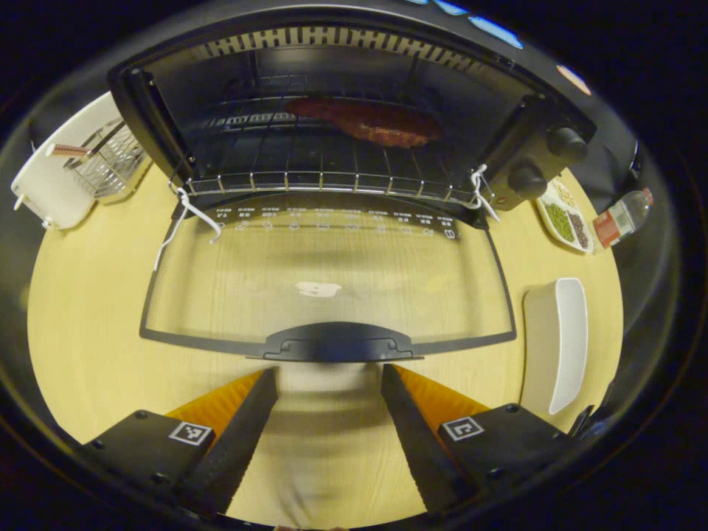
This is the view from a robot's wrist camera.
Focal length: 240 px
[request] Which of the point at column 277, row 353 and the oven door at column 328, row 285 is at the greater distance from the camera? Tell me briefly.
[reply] The oven door at column 328, row 285, by depth.
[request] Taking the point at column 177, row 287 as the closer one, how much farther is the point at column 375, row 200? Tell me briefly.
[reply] I'd say 6.0 cm.
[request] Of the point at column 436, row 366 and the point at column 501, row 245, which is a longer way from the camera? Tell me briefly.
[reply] My answer is the point at column 501, row 245.
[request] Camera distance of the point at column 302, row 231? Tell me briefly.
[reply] 19.3 cm from the camera.
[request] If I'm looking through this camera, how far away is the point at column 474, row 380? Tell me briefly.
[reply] About 16.4 cm.
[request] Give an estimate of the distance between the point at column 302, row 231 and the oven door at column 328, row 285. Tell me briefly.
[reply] I get 5.7 cm.
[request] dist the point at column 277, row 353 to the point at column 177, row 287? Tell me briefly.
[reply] The distance is about 11.0 cm.
